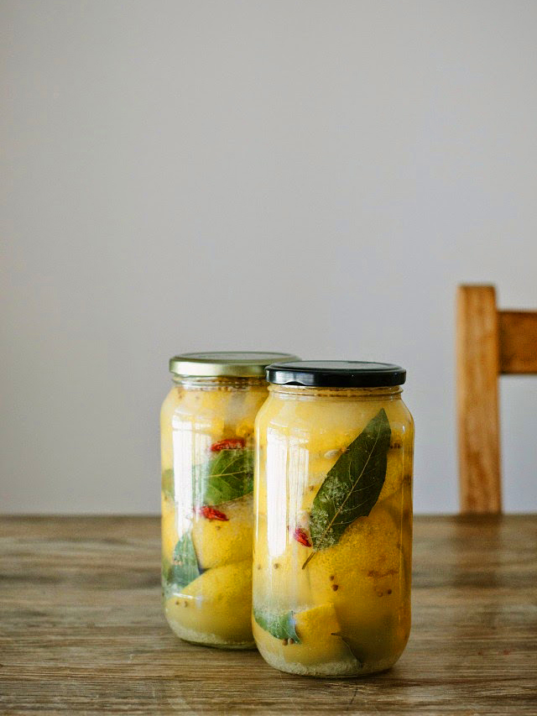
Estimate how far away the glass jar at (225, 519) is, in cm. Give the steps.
Endpoints: (234, 352), (190, 642)
Real span ≈ 20.7 cm
Span in pixels = √((234 - 190)² + (642 - 352)²) = 293 px
Focal length ≈ 790 px
Depth = focal length · real span / span in pixels = 790 · 20.7 / 293 = 55.8 cm
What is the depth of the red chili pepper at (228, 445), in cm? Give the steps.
Endpoints: (210, 448), (246, 442)
Real span ≈ 2.5 cm
Span in pixels = √((246 - 210)² + (448 - 442)²) = 36 px
Depth = focal length · real span / span in pixels = 790 · 2.5 / 36 = 54.9 cm
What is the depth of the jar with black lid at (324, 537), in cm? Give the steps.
Endpoints: (335, 360), (330, 676)
Real span ≈ 19.9 cm
Span in pixels = √((335 - 330)² + (676 - 360)²) = 316 px
Depth = focal length · real span / span in pixels = 790 · 19.9 / 316 = 49.7 cm
